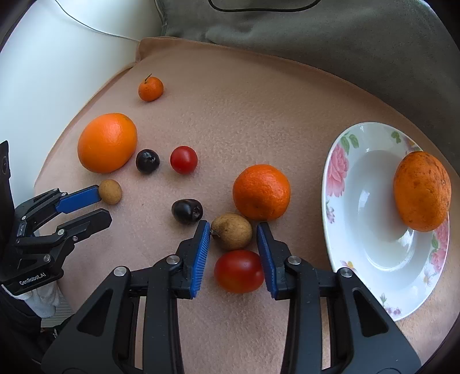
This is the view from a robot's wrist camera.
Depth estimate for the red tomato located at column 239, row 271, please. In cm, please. About 9.7 centimeters
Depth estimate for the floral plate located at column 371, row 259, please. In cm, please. About 9.9 centimeters
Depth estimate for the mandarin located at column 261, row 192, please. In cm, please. About 10.9 centimeters
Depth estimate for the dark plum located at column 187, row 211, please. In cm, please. About 12.4 centimeters
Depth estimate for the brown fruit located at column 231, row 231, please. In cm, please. About 11.2 centimeters
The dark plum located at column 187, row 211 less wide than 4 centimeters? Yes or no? Yes
